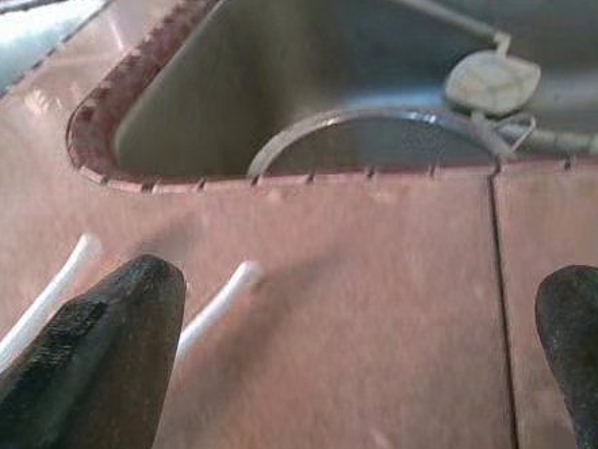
What's the depth to the surface at [567, 415]? Report lengths in inches. Digits only.
3.7
Do you think the surface at [188, 244] or the surface at [552, 440] is closer to the camera?
surface at [552, 440]
I want to know how far the surface at [150, 355] is from the camera. Report lengths in inches. Digits only.
3.3
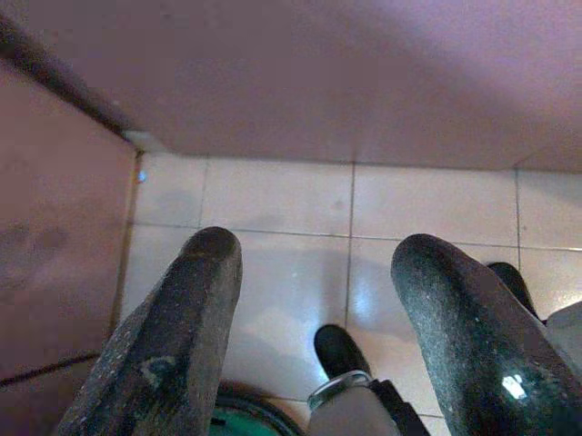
What's the depth to the surface at [491, 400]? Report lengths in inches. Digits only.
2.4
Do you think the surface at [438, 93] or the surface at [436, 200] is closer to the camera?
surface at [438, 93]
I want to know how far the surface at [176, 308] is from the camera. Report lengths in inches. Digits only.
2.6
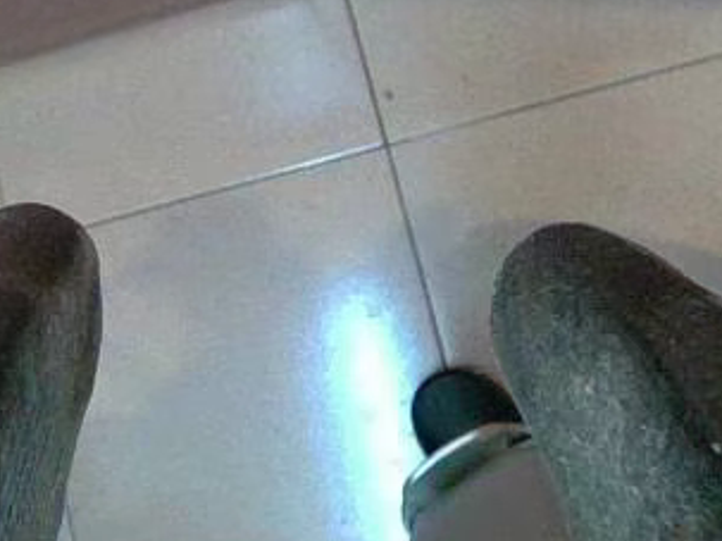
What's the depth to the surface at [611, 179]? Report lengths in inches. Digits only.
26.4
I want to know how far the surface at [184, 458] is from the camera. Report lengths in inches. Digits only.
27.2
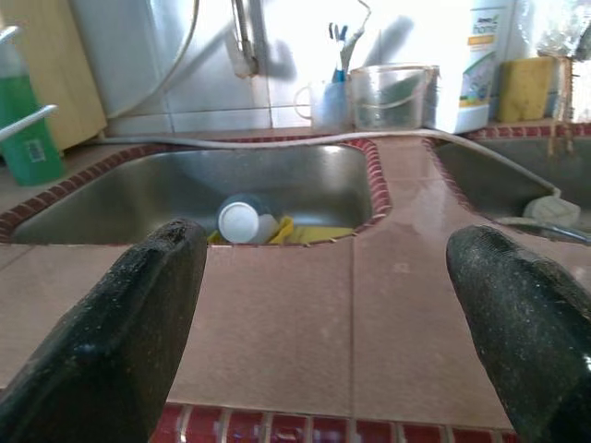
What's the depth to the surface at [227, 289]? Report lengths in inches. Digits only.
9.8
I want to know how far the surface at [431, 191] is from the camera. Report lengths in inches. Digits only.
14.3
